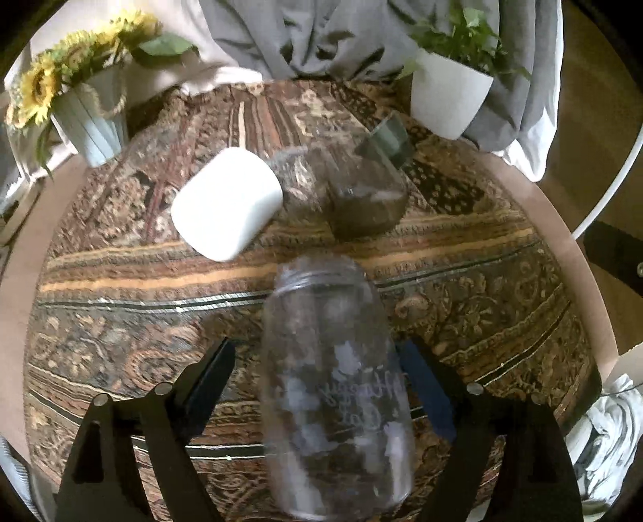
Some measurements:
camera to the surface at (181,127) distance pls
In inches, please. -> 12.5 in.
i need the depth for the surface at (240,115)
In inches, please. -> 13.3 in.
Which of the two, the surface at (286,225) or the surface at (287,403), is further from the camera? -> The surface at (286,225).
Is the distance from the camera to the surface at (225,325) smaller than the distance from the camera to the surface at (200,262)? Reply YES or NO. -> YES.
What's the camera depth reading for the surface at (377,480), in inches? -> 2.5 in.
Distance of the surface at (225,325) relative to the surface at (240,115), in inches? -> 13.9 in.
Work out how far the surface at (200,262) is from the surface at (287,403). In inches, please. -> 5.5 in.
